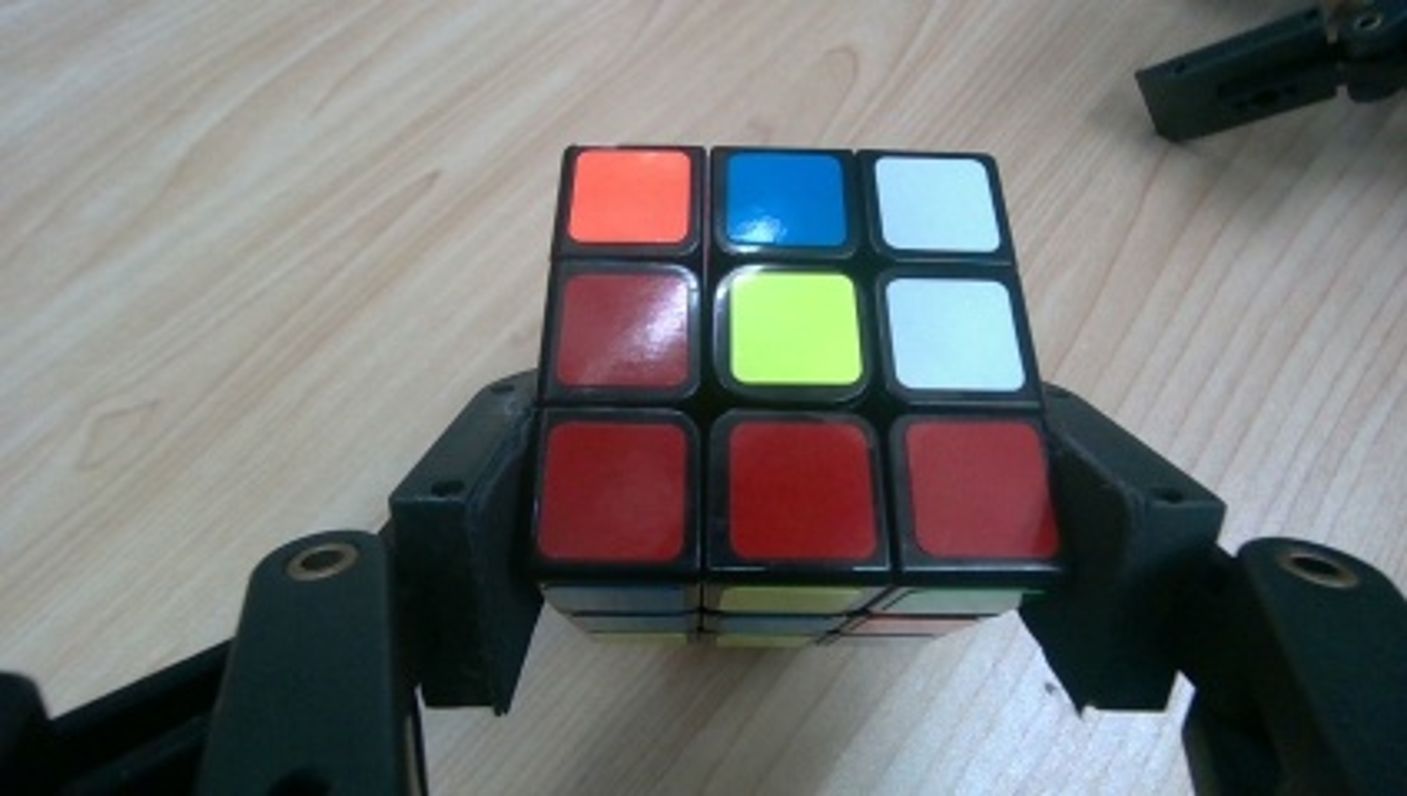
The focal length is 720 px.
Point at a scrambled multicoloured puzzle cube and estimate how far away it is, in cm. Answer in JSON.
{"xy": [794, 489], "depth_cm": 8.1}
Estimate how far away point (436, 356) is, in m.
0.18
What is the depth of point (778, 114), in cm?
21.3
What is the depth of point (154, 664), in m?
0.15
